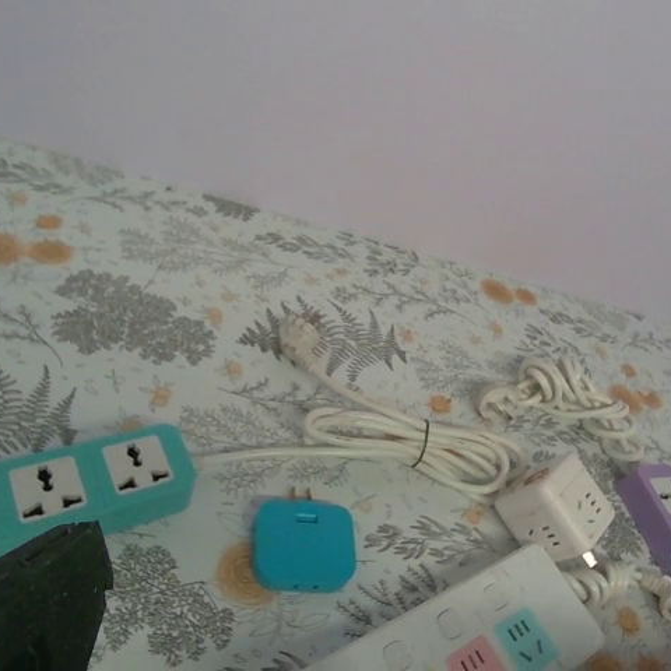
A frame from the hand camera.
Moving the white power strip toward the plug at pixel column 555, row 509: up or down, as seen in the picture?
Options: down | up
up
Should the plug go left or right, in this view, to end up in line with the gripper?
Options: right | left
left
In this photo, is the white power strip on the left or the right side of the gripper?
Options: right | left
right
